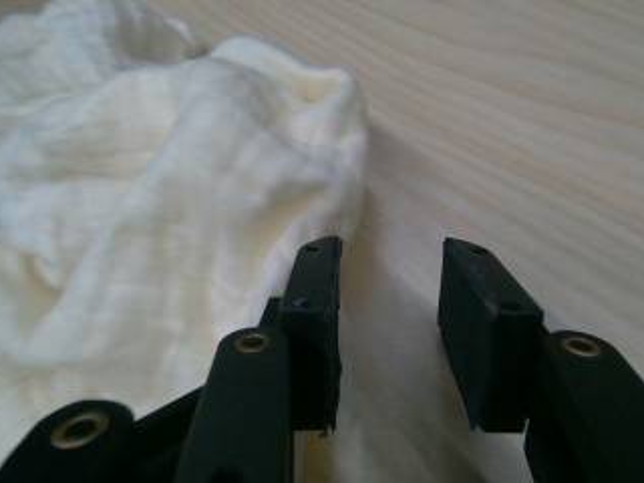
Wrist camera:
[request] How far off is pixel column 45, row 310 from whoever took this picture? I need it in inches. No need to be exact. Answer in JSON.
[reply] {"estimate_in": 4}
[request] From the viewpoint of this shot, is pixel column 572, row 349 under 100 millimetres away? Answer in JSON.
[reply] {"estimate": true}
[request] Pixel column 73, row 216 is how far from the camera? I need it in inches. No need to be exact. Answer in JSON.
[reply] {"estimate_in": 5}
